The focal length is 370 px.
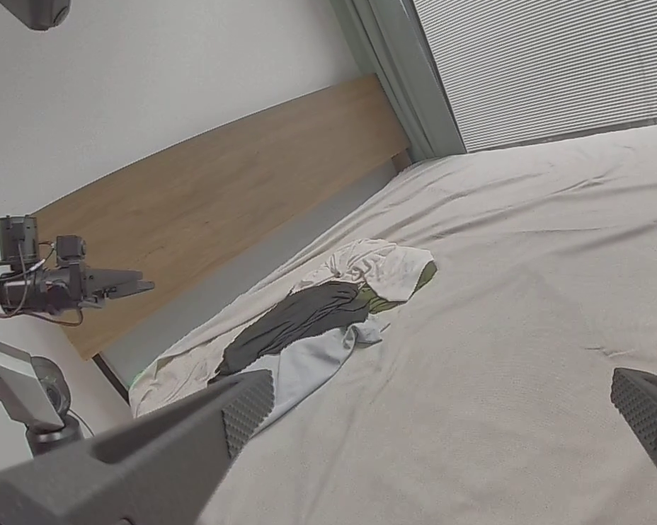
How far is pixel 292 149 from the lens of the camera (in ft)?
4.341

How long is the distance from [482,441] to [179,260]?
0.971 metres

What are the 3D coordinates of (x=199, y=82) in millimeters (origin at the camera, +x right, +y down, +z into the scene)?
(-474, -589, 1188)

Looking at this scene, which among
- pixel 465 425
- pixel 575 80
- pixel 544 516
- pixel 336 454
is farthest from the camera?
pixel 575 80

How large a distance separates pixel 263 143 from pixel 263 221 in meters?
0.266

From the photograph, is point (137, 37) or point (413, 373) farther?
point (137, 37)

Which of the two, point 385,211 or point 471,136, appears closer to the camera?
point 385,211

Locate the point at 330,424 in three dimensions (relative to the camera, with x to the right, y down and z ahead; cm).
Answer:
(-0.5, 24.2, 55.2)

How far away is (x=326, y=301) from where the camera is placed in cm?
79.9

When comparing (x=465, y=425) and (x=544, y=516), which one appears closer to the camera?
(x=544, y=516)

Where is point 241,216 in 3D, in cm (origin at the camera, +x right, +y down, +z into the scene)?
(-28.5, -14.4, 122.3)

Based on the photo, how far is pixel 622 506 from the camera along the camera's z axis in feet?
0.778

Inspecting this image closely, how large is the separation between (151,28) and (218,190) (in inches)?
23.50

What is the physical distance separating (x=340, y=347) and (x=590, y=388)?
43.4 centimetres

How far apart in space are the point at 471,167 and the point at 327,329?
87.1cm

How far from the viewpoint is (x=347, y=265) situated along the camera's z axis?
88.2cm

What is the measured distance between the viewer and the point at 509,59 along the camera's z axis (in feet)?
3.821

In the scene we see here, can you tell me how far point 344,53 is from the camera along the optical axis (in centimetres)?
153.2

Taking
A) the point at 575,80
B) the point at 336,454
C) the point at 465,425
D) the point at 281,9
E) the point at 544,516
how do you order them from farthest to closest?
the point at 281,9 → the point at 575,80 → the point at 336,454 → the point at 465,425 → the point at 544,516

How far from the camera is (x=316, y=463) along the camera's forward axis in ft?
1.639

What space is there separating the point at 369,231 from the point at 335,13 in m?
1.102

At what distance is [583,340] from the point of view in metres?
0.411

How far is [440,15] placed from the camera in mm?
1273
